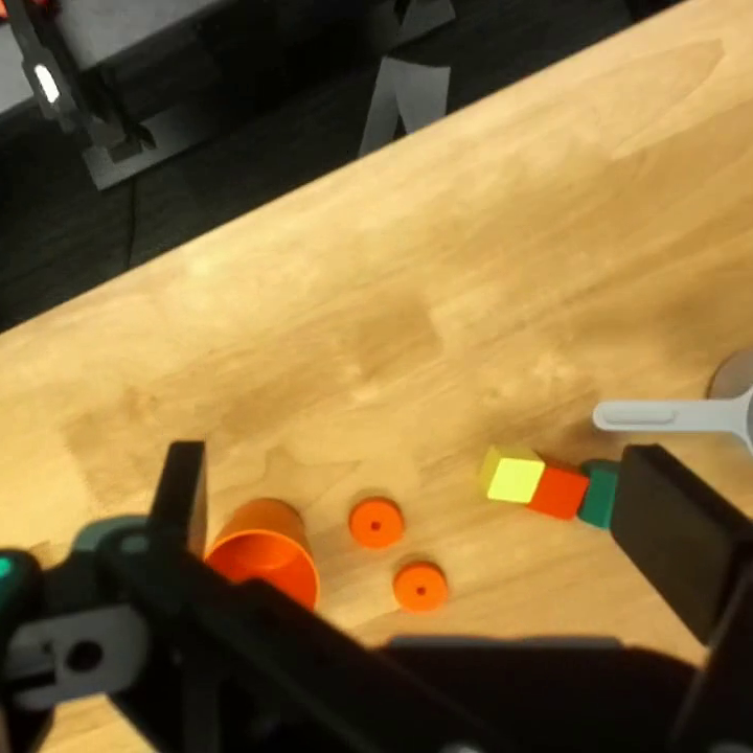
will need to grip the yellow block at column 511, row 469, how wide is it
In inches, please. Just the number.
1.4
Where along the depth axis is the orange cup, counting from the camera, in inches? Just the number.
21.4
